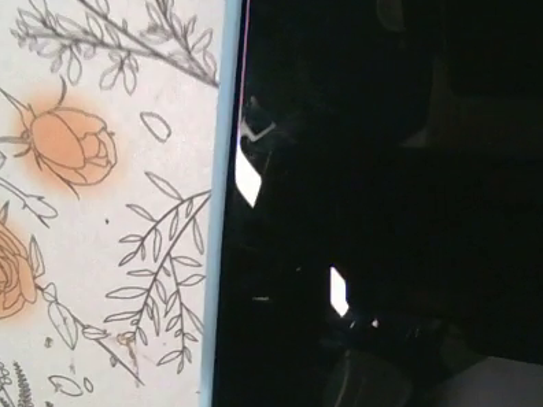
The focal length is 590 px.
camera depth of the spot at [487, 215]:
0.100 meters.
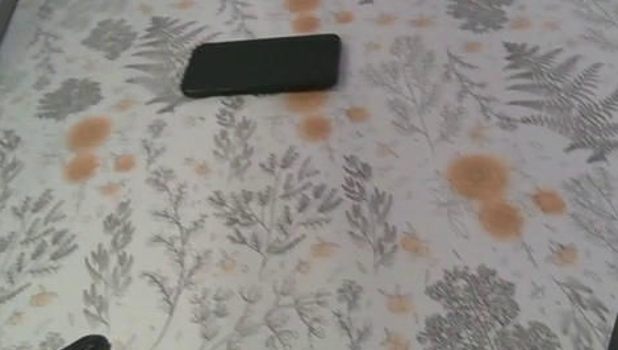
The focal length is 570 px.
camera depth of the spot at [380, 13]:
0.565 meters.
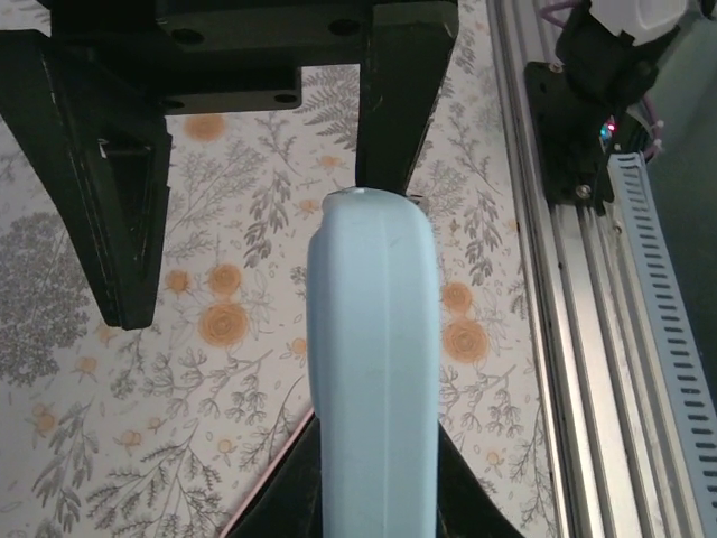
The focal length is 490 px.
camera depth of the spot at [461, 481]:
0.065 meters.
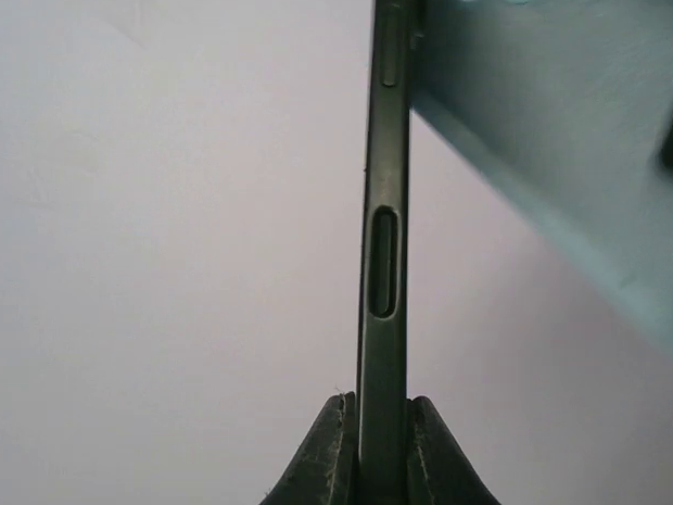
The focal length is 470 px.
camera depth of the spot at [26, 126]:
0.433 meters.
